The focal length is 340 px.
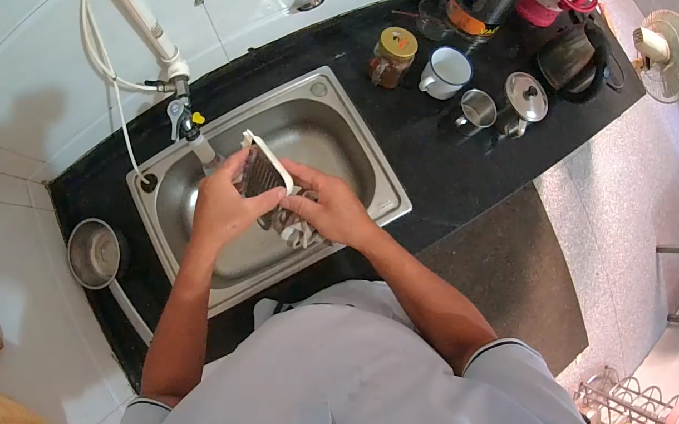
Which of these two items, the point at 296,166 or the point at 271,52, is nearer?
the point at 296,166

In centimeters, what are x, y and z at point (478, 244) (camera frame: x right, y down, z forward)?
(58.8, 13.3, 135.0)

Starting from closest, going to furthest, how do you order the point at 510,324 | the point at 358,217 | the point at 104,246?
the point at 358,217 < the point at 104,246 < the point at 510,324

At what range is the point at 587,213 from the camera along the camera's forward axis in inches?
55.06

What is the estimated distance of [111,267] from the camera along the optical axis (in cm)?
60.4

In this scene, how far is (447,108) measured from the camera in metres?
0.733

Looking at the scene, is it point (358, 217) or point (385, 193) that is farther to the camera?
point (385, 193)

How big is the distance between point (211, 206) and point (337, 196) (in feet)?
0.504

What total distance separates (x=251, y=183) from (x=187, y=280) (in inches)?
7.46

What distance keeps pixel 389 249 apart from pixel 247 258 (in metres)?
0.482

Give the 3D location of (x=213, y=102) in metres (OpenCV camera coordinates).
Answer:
(-0.270, -0.240, 0.679)

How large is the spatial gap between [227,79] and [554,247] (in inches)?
59.98

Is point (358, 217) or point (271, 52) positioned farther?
point (271, 52)

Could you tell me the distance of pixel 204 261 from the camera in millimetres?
377

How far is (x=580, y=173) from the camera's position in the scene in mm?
1419

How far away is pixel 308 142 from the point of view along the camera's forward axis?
0.803 m

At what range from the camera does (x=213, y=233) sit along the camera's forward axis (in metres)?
0.383

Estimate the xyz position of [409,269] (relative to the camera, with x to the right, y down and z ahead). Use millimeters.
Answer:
(86, 71, 412)

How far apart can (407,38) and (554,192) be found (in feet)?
4.166

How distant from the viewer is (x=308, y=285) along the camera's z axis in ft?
2.353

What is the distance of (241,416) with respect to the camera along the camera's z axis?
235mm

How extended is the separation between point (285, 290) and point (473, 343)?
0.438 meters

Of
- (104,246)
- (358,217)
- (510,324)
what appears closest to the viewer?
(358,217)
